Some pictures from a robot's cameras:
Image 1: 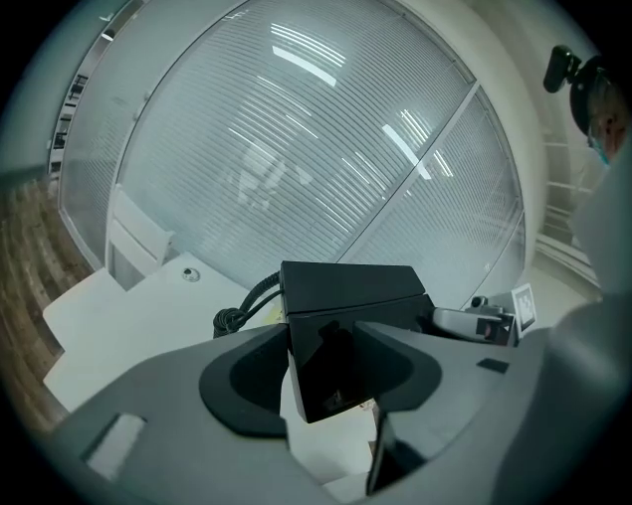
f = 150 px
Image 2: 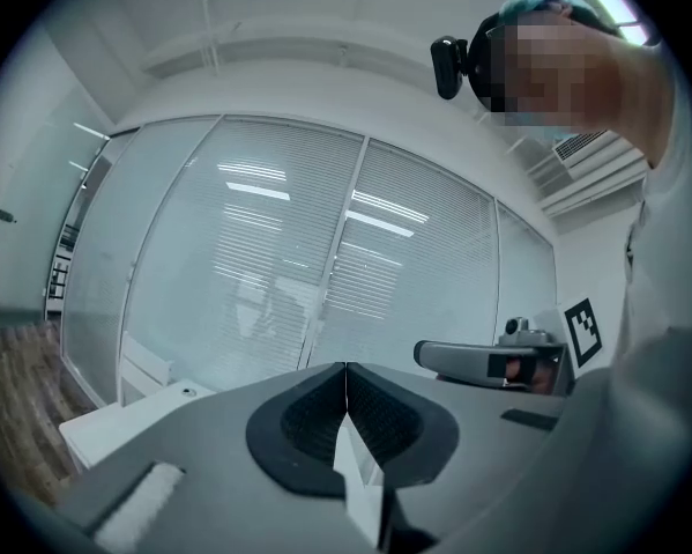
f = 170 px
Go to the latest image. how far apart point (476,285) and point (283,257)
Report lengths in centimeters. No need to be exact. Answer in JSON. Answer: {"value_cm": 111}
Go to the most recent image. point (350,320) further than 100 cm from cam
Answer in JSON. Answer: {"value": false}
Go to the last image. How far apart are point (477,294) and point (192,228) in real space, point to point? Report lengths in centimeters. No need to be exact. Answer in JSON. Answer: {"value_cm": 166}
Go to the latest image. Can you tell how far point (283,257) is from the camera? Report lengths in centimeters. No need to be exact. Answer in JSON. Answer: {"value_cm": 79}
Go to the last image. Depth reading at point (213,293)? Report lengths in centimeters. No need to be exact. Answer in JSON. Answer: {"value_cm": 70}
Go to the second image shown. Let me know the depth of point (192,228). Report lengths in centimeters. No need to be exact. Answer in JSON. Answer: {"value_cm": 72}
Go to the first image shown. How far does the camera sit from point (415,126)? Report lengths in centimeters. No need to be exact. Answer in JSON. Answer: {"value_cm": 42}
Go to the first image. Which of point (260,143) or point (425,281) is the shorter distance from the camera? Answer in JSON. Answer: {"value": "point (260,143)"}
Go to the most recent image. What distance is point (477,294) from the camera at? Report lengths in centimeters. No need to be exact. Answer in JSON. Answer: {"value_cm": 92}
